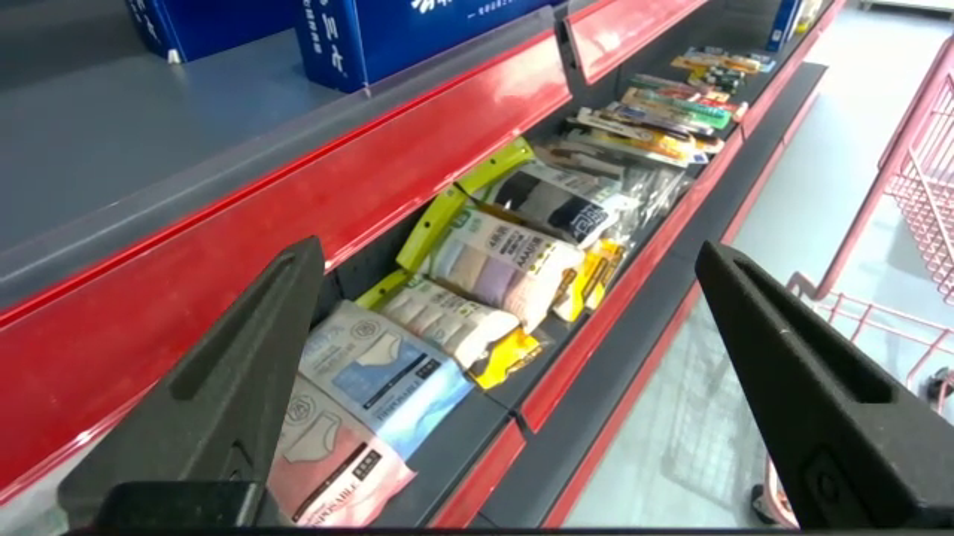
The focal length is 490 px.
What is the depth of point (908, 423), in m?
0.08
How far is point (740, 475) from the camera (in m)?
1.03
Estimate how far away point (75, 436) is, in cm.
14.0
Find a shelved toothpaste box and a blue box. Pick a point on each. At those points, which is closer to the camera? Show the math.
Shelved toothpaste box: at (382, 372), depth ≈ 55.9 cm
Blue box: at (365, 37), depth ≈ 19.1 cm
Compare the depths: 19.1 < 55.9
Answer: blue box
